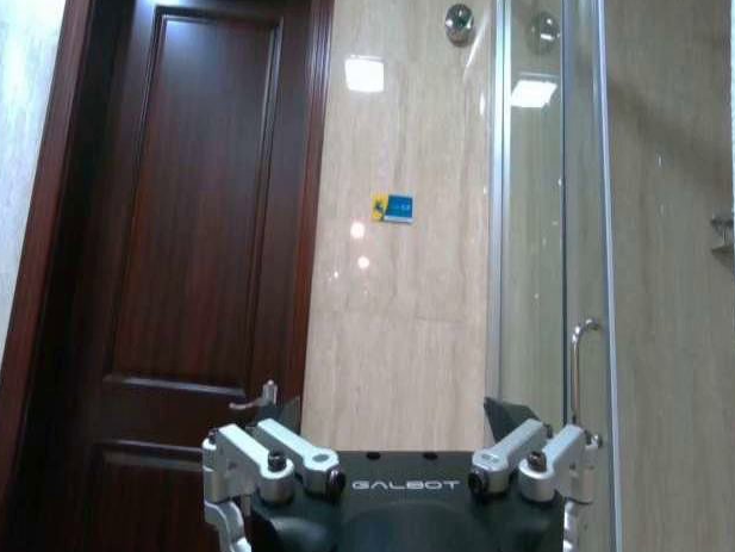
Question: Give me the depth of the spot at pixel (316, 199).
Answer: 1113 millimeters from the camera.

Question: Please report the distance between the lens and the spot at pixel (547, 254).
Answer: Its depth is about 914 millimeters.

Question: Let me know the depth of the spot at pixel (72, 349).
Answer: It's roughly 1139 millimeters from the lens.

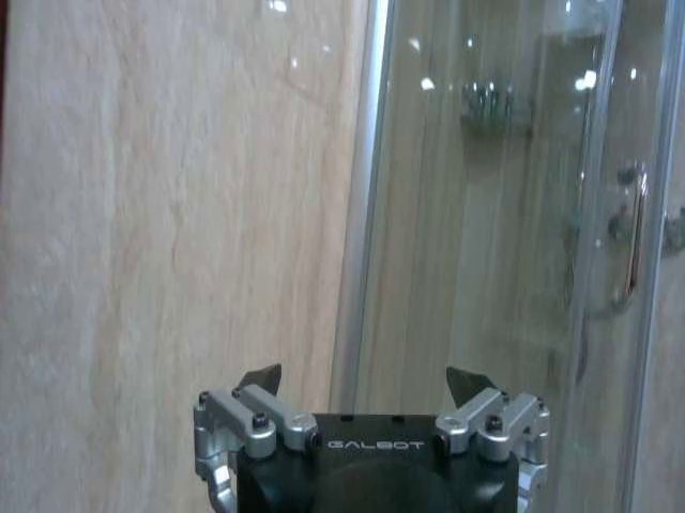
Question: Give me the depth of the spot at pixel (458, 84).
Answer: 623 millimeters from the camera.

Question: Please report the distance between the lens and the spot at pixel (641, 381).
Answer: Its depth is about 493 millimeters.

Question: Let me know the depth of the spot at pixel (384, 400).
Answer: It's roughly 664 millimeters from the lens.

